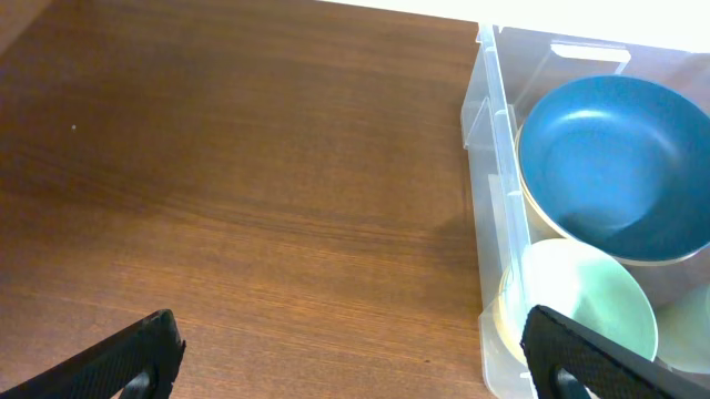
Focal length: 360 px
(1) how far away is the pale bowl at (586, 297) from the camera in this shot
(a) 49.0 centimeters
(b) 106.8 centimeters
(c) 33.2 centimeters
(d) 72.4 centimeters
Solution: (c) 33.2 centimeters
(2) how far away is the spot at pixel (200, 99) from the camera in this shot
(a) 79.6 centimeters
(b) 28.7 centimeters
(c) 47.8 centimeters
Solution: (c) 47.8 centimeters
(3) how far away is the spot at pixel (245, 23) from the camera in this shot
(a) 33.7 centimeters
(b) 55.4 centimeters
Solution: (b) 55.4 centimeters
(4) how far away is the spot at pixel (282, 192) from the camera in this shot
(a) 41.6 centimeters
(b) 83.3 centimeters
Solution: (a) 41.6 centimeters
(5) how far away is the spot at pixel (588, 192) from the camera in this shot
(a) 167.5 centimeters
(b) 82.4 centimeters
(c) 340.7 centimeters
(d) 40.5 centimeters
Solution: (d) 40.5 centimeters
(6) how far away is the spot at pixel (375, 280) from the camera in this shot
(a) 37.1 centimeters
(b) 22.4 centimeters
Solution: (a) 37.1 centimeters
